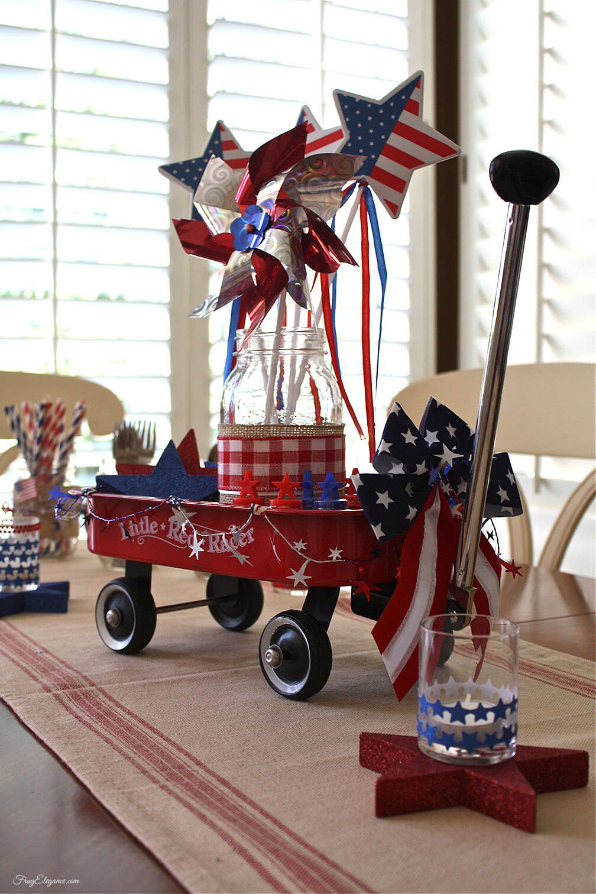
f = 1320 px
What's the z-distance of the patriotic ribbon bow at pixel x=427, y=524 from the camera? Use centimeters. Format: JSON
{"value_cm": 93.6}

Depth check: which is nearer the camera, the red ribbon streamer at pixel x=365, y=329 or the red glitter star coaster? Format: JSON
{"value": "red glitter star coaster"}

Estimate the real-world distance between the red glitter star coaster at pixel x=467, y=782 and the blue ribbon streamer at pixel x=380, y=265. Use centimeters. Format: JSON
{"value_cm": 53.7}

Tell me the distance between the camera and the blue ribbon streamer at pixel x=380, y=265. Use centimeters. Format: JSON
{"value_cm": 117.5}

From this vantage point, how far off is the red foil pinwheel? Use centimeters. Format: JSON
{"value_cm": 103.6}

Distance of the patriotic ribbon bow at pixel x=427, y=524 relative to the red ribbon streamer at pixel x=365, y=329? Use centimeters. Format: JSON
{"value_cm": 32.0}

